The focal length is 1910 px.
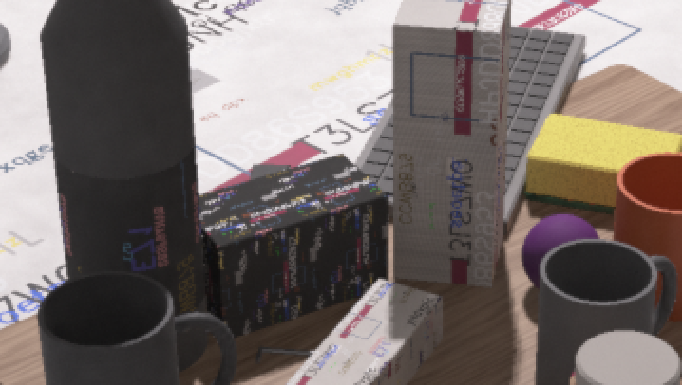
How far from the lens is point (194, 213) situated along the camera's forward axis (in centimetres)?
120.6

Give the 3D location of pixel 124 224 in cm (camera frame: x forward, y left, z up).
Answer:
(117.4, 13.2, -2.0)

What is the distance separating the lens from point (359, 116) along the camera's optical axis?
1531 mm

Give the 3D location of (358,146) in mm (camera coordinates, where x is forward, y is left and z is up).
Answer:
(1491, -13, 36)

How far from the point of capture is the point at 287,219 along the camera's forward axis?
1.259 metres

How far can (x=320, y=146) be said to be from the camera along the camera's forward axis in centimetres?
149.2

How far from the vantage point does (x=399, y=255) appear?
1.321 metres

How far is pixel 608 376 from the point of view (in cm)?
107.3

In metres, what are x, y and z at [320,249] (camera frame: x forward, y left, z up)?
(1.276, 0.014, -0.038)

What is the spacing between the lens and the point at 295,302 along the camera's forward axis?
1.288 metres

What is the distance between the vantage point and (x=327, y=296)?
130.0 cm

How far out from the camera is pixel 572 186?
1.395 metres
